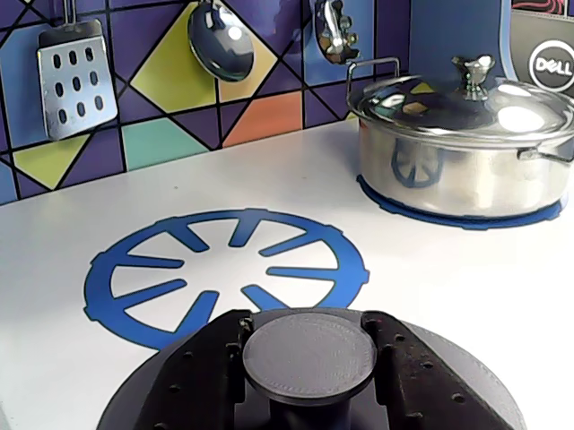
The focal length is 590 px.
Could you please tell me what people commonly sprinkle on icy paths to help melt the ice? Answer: Salt.
what is distance of pixel x=257, y=197 to the camera Answer: 26.9 cm
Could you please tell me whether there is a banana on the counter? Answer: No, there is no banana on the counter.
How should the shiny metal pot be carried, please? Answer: Level, by both side handles.
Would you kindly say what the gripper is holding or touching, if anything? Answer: A dark, round, flat-topped knob.
Let me know the depth of the pale blue-white counter located at x=449, y=287. Answer: 19.6 cm
